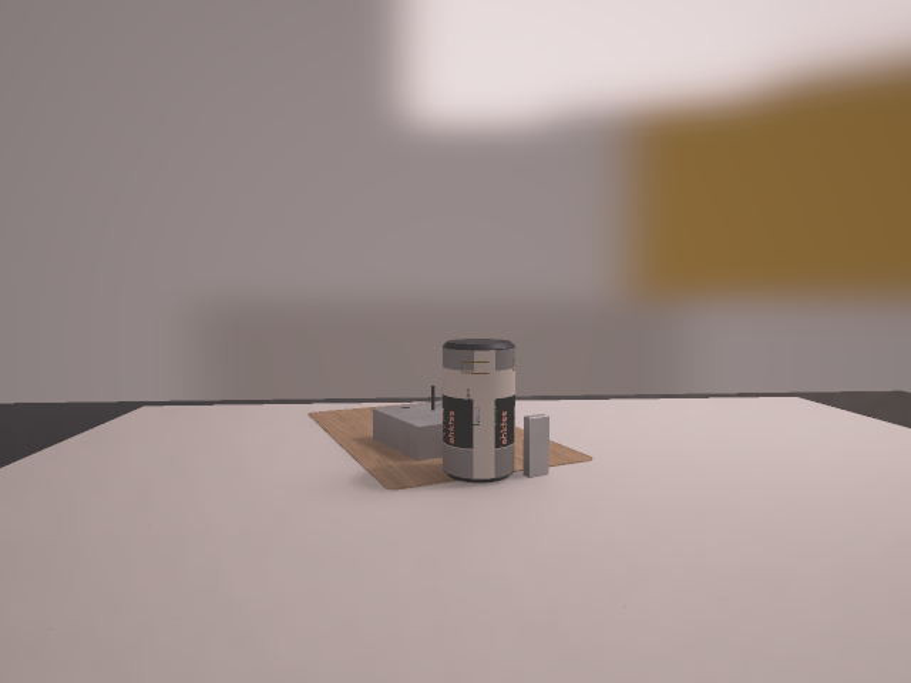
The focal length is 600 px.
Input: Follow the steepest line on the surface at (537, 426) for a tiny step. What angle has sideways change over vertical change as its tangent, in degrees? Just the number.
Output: 0
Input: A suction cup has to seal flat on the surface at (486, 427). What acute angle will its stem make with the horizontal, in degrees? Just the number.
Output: 0
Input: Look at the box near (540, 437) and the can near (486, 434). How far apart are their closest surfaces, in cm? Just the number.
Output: 0.8
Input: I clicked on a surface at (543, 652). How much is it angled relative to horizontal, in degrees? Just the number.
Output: 0
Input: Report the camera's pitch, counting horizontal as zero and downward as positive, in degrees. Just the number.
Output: 5
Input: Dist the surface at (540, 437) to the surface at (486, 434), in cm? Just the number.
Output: 5.8
